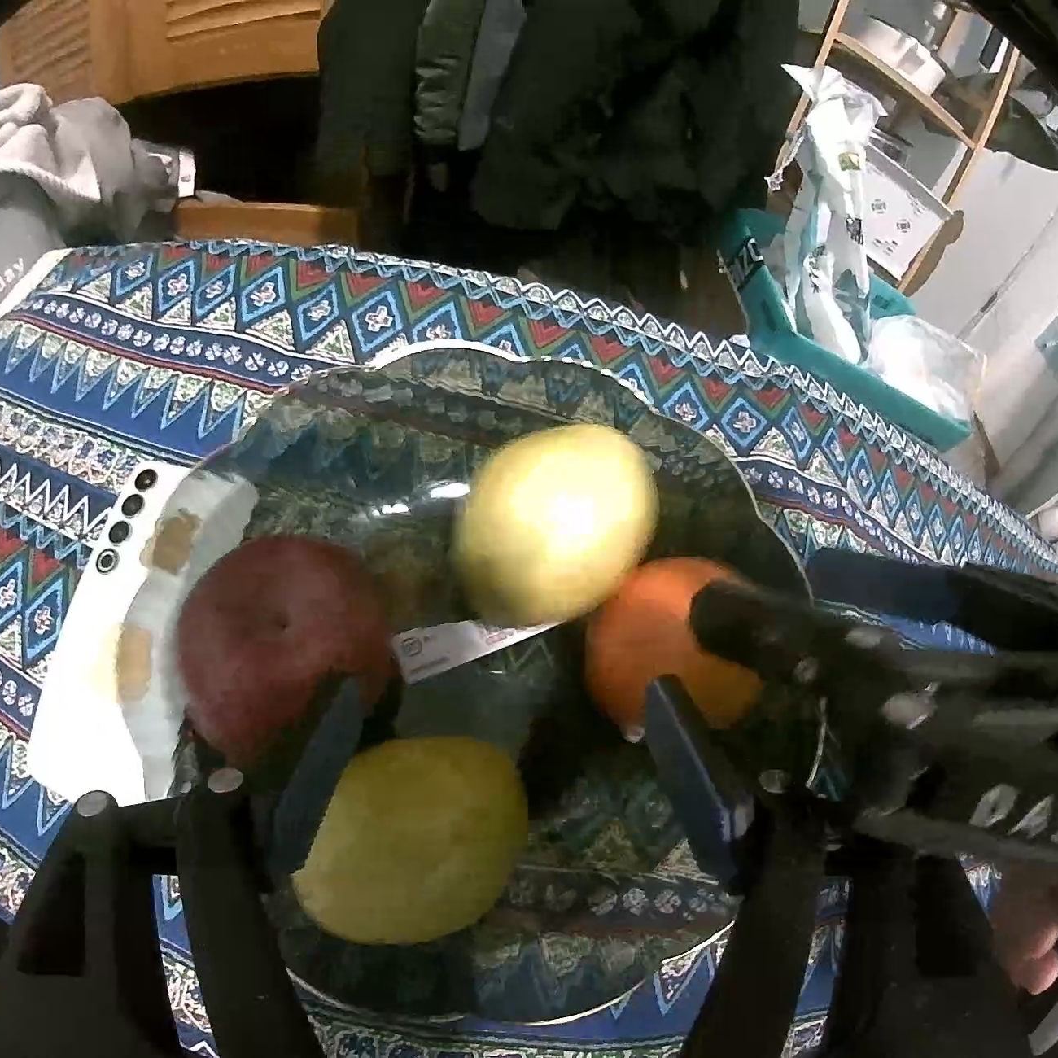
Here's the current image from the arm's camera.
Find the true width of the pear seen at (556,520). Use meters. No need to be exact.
0.07 m
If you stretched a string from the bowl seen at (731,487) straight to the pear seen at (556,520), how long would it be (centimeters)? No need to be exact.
9 cm
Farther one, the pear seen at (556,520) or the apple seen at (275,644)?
The pear
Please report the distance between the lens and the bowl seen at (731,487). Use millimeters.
185 mm
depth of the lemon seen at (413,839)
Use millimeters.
109 mm
